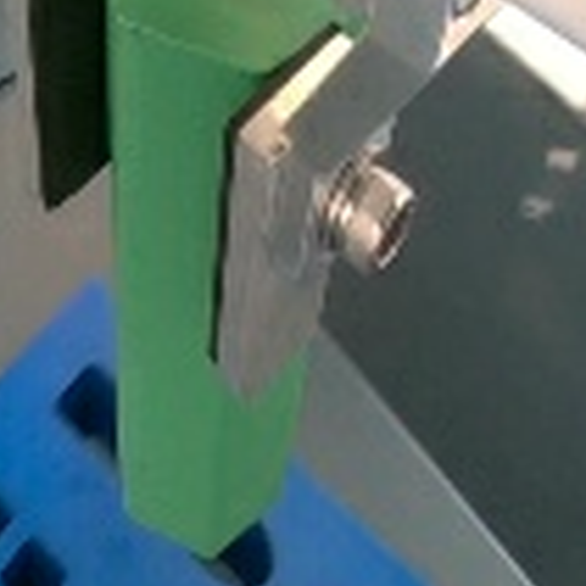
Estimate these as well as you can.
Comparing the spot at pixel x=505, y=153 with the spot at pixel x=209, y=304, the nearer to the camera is the spot at pixel x=209, y=304.
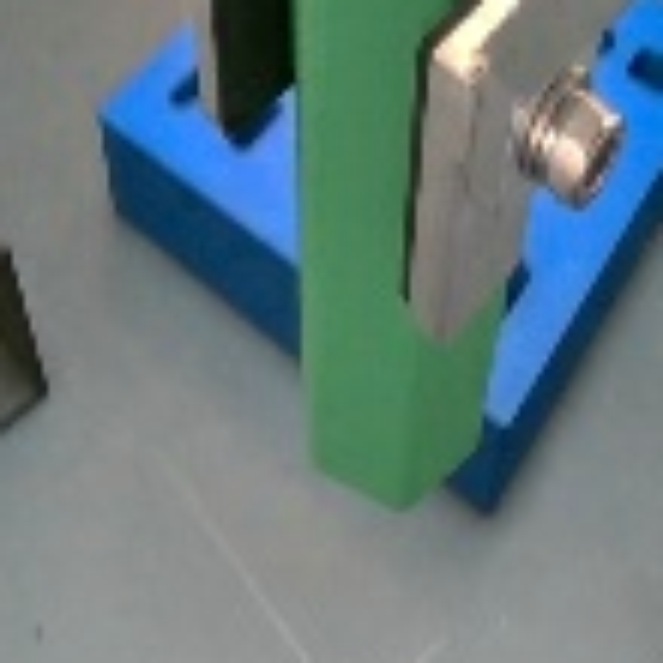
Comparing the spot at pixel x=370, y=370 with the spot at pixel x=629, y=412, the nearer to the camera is the spot at pixel x=370, y=370.
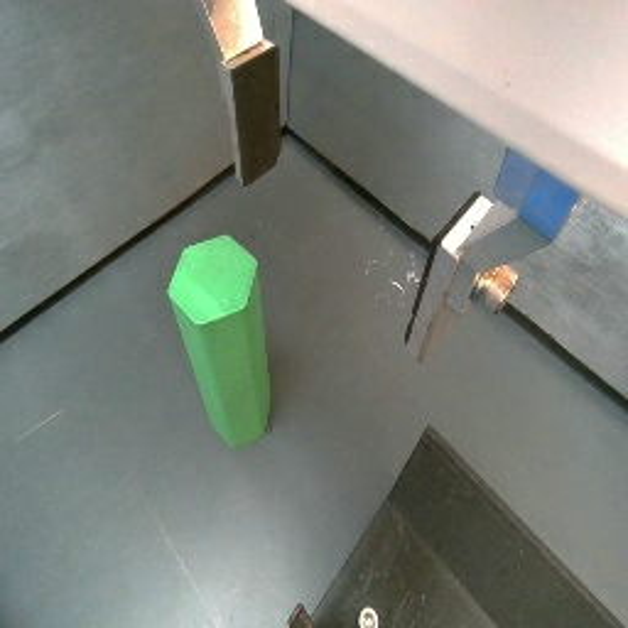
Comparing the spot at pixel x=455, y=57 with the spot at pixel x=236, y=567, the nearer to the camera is the spot at pixel x=455, y=57.
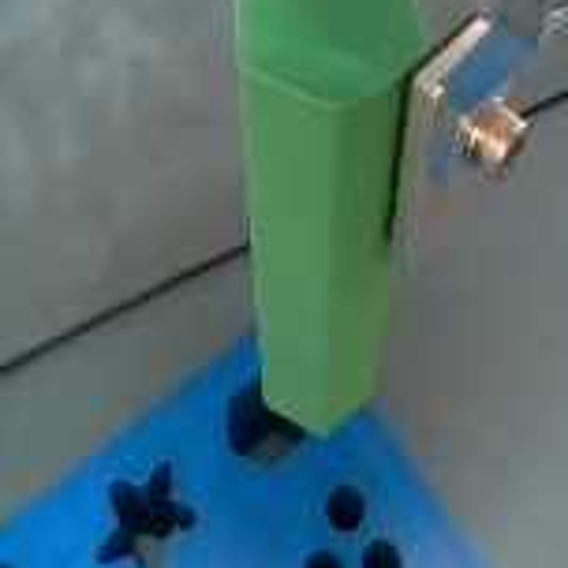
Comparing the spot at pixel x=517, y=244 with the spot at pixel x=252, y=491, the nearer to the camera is the spot at pixel x=252, y=491.
